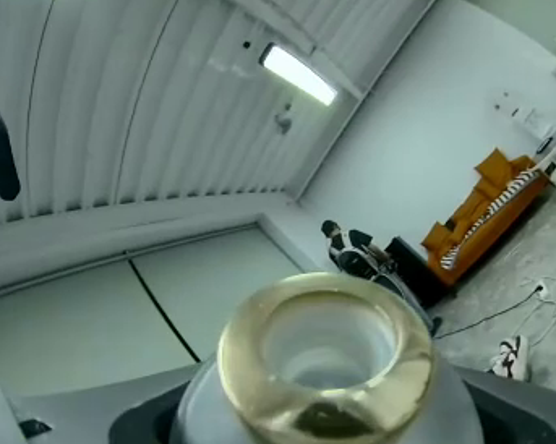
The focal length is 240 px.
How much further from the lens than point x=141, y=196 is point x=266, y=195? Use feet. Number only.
5
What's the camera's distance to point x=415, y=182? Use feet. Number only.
10
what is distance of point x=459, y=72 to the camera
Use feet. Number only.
8
